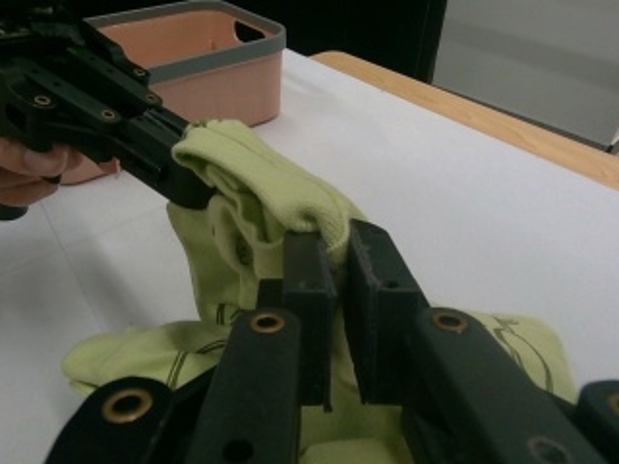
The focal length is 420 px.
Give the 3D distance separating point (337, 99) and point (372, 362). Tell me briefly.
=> They're about 45.4 centimeters apart.
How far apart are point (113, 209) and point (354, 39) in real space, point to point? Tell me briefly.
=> roughly 139.1 centimeters
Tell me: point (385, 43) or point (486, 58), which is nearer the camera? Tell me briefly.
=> Point (385, 43).
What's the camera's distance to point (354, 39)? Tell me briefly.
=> It's about 151.3 centimeters away.
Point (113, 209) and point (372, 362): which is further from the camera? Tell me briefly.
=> That would be point (113, 209).
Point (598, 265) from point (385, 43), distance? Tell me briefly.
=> approx 130.7 centimeters
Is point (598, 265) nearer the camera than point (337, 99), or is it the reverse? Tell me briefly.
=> Pretty sure it's point (598, 265).
